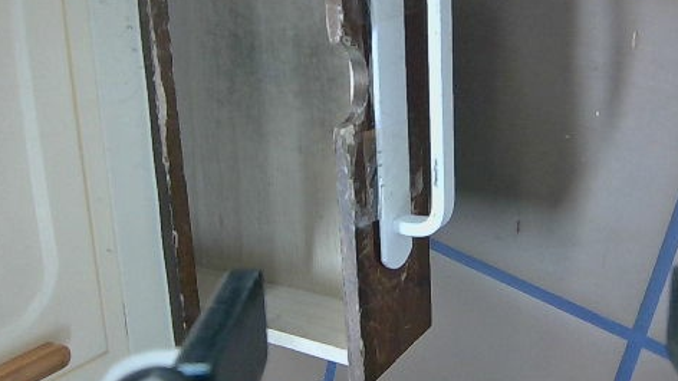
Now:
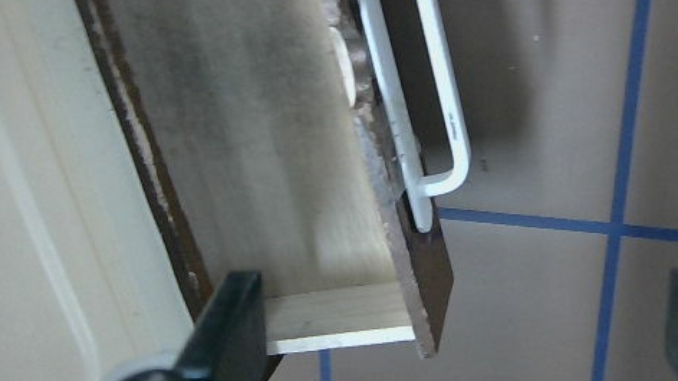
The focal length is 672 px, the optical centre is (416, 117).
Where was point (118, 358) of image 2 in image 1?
[74, 283]
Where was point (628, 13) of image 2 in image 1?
out of view
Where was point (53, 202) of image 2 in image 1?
[56, 131]
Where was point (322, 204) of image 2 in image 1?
[326, 211]
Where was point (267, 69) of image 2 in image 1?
[307, 71]
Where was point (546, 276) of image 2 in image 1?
[553, 361]
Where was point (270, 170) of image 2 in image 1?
[290, 164]
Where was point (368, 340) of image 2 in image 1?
[314, 352]
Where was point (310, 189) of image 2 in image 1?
[319, 193]
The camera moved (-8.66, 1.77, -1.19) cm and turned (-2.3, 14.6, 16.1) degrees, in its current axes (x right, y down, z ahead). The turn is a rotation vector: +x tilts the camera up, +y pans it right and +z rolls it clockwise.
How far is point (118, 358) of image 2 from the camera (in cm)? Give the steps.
In image 1: (74, 283)
Lens distortion: small
Without the rotation = (74, 283) rotated by (2.3, -14.6, -16.1) degrees = (-99, 410)
Shift in x = -99 - 118 = -217 px
Pixels from centre = -99 - 416 = -515 px
Depth = (focal length * move right - pixels from centre * move ahead) / shift = (672 * (-8.66) - (-515) * (-1.19)) / (-217) = (-5819.52 - 612.85) / (-217) = -6432.37 / (-217) = 29.6 cm
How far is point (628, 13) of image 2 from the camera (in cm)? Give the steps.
In image 1: out of view, so can't triangulate
Depth by eye ≈ 45.3 cm
